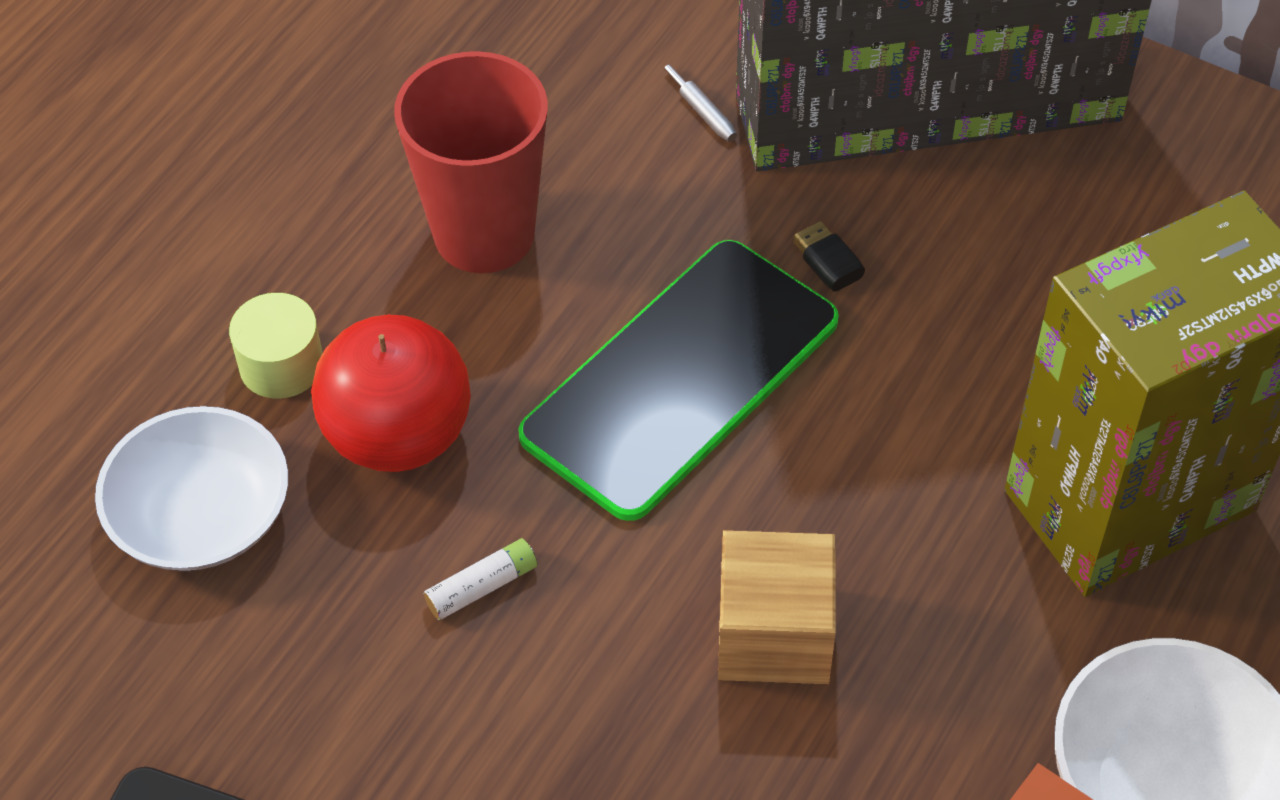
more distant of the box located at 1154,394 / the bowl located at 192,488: the bowl
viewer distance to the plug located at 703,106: 113.2 cm
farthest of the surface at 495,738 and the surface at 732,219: the surface at 732,219
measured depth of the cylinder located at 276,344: 102.2 cm
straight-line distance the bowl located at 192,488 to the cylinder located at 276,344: 7.6 cm
